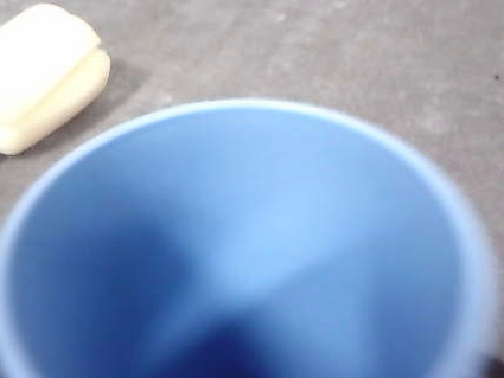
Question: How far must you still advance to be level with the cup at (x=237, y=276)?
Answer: 0.011 meters

